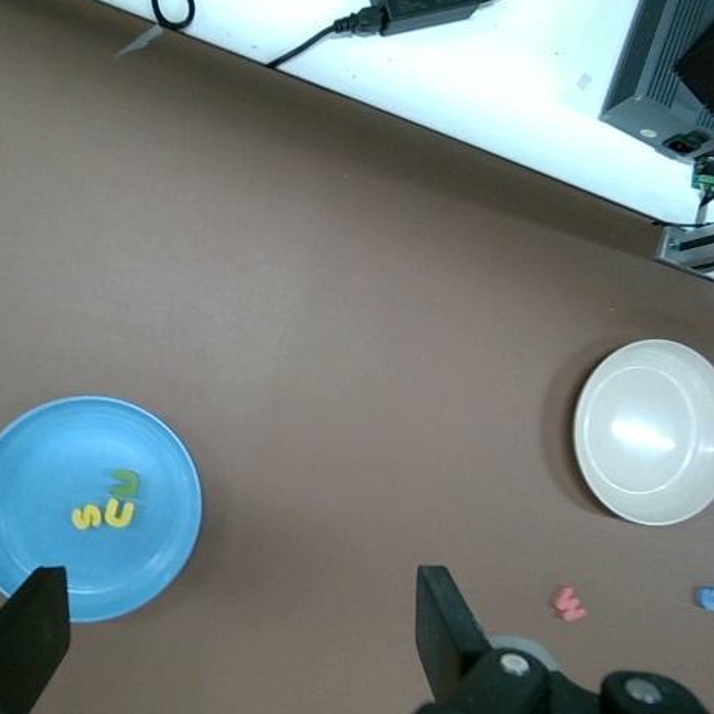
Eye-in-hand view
Input: What is the forward (approach-axis) distance from the jaw tips to the blue plate at <86, 486>?
[A] 8.0 inches [B] 14.5 inches
Output: B
Input: How far should you strafe to line up with the blue plate at <86, 486>?
[A] 6.7 inches to the left [B] 6.7 inches to the right
Output: A
